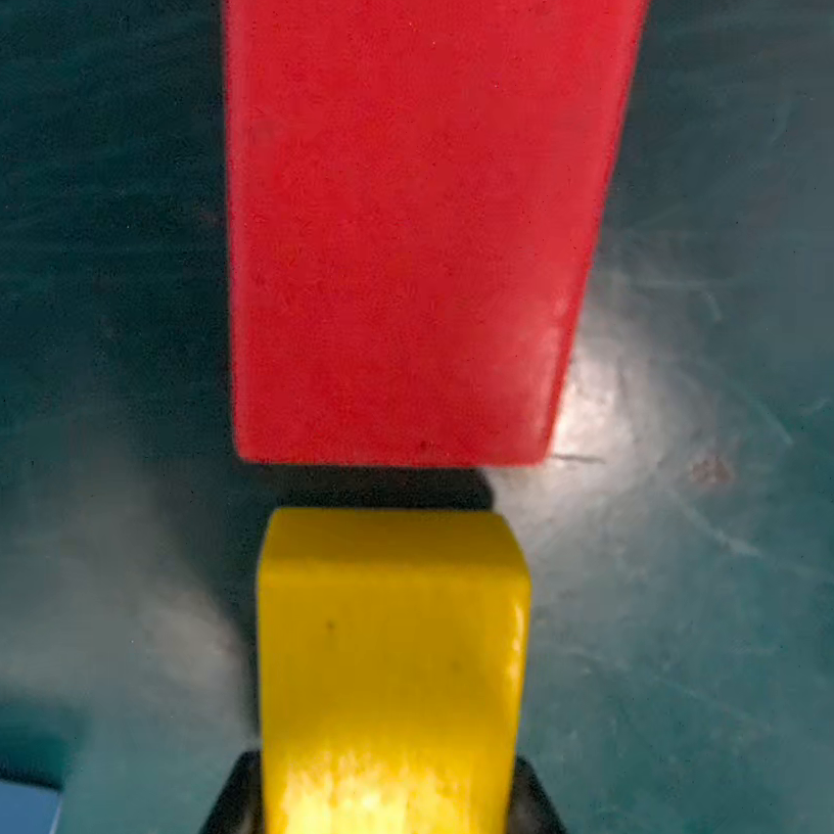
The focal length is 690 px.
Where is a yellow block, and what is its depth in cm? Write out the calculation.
Location: (391, 595)
Opposite edges: (264, 751), (515, 756)
Size in pixels = sqrt((515 - 264)^2 + (756 - 751)^2) = 251 px
Actual size: about 2.8 cm
Depth = focal length * actual size / size in pixels = 690 * 2.8 / 251 = 7.7 cm
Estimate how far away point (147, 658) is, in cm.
9.3
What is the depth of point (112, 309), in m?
0.07
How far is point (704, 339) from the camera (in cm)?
7.8
